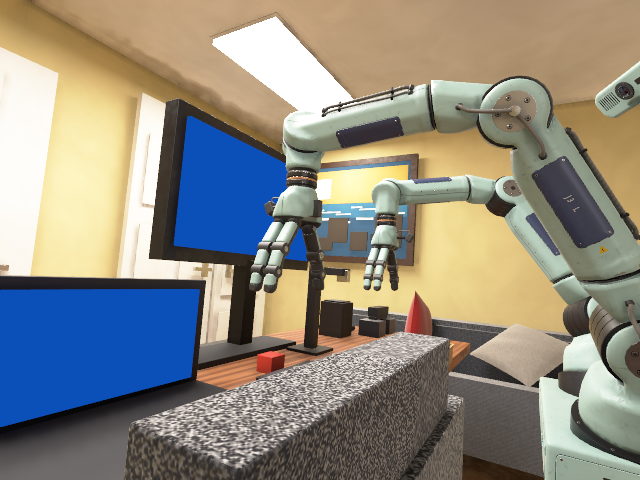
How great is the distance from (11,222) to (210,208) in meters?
1.629

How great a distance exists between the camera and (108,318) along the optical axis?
0.636 meters

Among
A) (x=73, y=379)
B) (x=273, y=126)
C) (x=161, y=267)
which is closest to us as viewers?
(x=73, y=379)

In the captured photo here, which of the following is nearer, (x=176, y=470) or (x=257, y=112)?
(x=176, y=470)

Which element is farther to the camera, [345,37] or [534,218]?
[345,37]

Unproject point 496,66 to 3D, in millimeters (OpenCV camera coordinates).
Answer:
(1173, -1153, 2426)

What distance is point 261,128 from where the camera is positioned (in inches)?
149.22

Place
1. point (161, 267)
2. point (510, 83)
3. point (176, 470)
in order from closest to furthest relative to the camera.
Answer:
point (176, 470), point (510, 83), point (161, 267)

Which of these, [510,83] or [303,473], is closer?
[303,473]

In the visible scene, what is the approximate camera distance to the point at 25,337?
0.532 metres

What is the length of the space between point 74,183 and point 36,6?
1.033 metres

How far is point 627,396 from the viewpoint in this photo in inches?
21.36

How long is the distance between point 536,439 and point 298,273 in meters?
2.500

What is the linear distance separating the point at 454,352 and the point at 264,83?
232.1cm

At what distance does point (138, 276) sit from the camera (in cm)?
258.6

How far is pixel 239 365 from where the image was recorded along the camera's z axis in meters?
1.028

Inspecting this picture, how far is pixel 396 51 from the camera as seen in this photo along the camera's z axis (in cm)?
234.2

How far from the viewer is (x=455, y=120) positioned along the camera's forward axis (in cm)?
56.9

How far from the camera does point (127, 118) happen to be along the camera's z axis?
263.6 cm

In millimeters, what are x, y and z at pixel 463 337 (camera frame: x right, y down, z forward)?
(1049, 713, 2669)

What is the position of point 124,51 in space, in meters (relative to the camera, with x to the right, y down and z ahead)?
(-1.371, -1.322, 2.559)

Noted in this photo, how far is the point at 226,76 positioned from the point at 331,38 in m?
0.956

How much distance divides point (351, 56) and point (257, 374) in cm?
218.9
